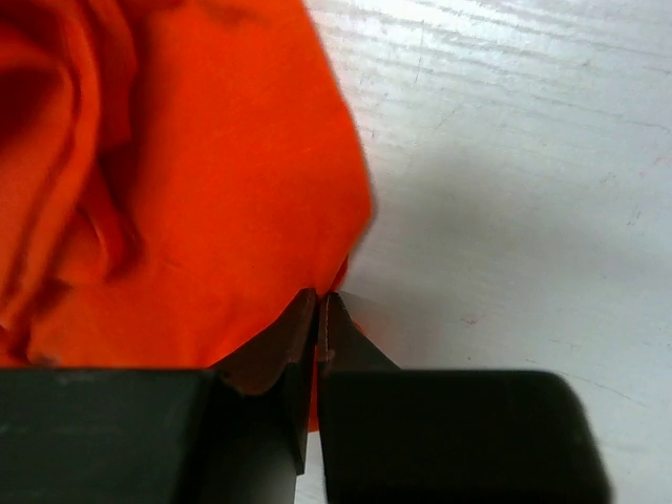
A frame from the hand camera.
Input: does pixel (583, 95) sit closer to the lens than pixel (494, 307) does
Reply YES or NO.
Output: YES
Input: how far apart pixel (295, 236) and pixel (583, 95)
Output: 0.095 metres
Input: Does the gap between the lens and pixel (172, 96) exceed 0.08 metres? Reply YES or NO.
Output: YES
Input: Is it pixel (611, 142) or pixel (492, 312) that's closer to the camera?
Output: pixel (611, 142)
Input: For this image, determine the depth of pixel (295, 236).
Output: 0.142 metres
